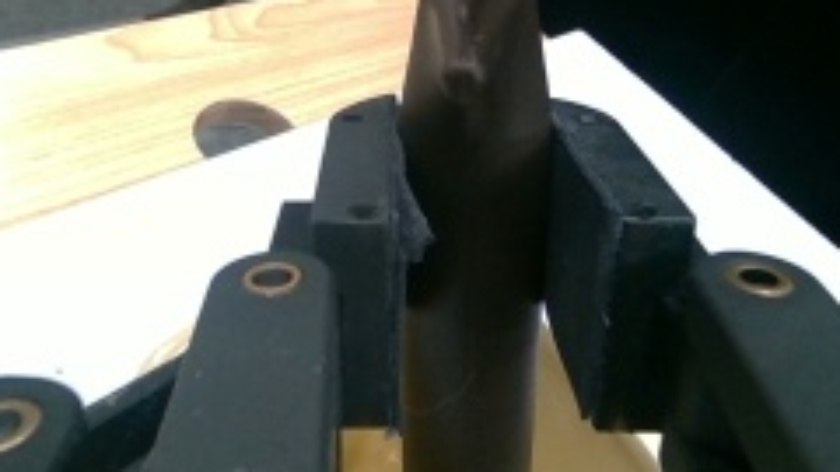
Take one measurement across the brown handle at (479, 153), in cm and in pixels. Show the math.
Physical span ≈ 1.8 cm
Opposite edges: (407, 153), (547, 153)
Span in pixels = 547 - 407 = 140 px
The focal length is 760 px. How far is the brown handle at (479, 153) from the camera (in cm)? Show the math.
Depth = focal length × physical span / span in pixels = 760 × 1.8 / 140 = 9.8 cm
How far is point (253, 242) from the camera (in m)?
0.28
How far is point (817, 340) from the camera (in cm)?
6.4
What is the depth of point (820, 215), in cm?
104.0
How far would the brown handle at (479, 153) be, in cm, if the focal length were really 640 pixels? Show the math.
Depth = focal length × physical span / span in pixels = 640 × 1.8 / 140 = 8.2 cm
